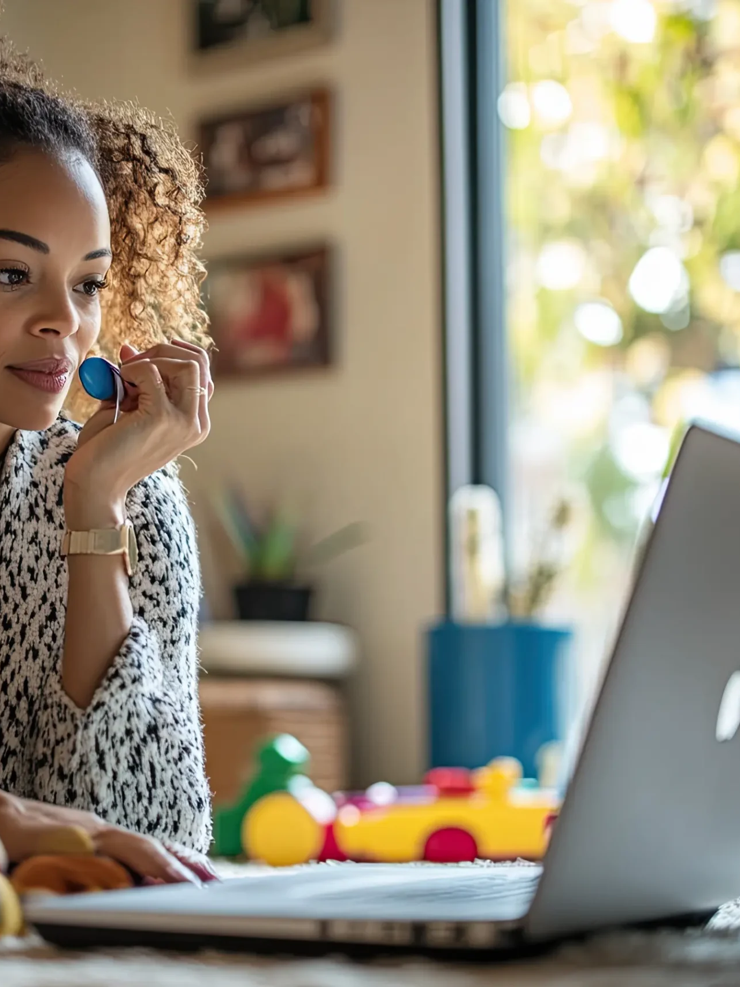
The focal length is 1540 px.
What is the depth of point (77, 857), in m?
1.01
